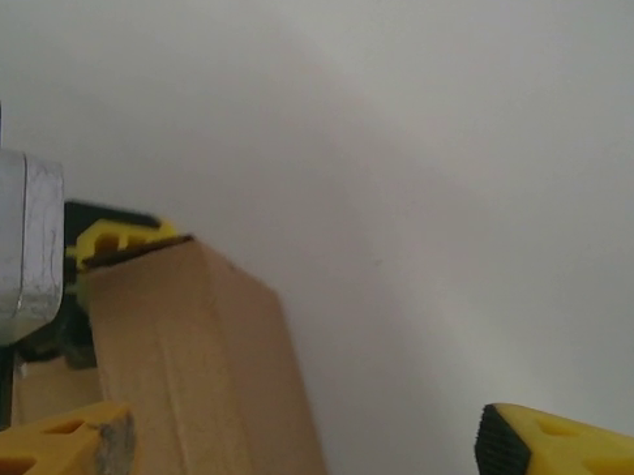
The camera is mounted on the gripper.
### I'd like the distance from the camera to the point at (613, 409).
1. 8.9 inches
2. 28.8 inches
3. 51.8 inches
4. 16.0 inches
1

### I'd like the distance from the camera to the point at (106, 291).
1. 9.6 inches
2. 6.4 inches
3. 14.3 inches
2

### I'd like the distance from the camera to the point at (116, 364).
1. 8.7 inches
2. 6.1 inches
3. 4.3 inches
2

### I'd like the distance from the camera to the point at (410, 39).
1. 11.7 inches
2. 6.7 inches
1

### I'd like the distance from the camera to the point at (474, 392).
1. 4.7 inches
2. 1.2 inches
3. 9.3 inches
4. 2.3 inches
3

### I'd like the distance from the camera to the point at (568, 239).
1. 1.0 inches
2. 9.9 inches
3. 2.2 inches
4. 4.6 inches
2

